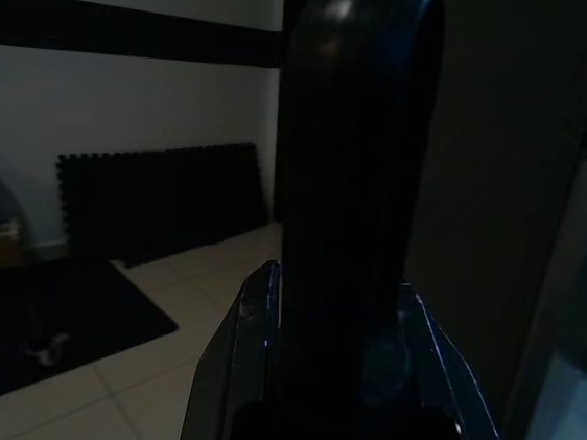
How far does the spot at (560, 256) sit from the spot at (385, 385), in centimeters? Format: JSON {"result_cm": 89.3}
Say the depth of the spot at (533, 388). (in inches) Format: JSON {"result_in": 34.3}
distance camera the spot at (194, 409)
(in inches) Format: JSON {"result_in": 2.5}
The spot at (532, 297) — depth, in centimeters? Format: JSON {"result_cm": 84.8}
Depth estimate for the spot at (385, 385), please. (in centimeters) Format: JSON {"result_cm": 6.5}
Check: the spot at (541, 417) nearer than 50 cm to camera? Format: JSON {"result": false}
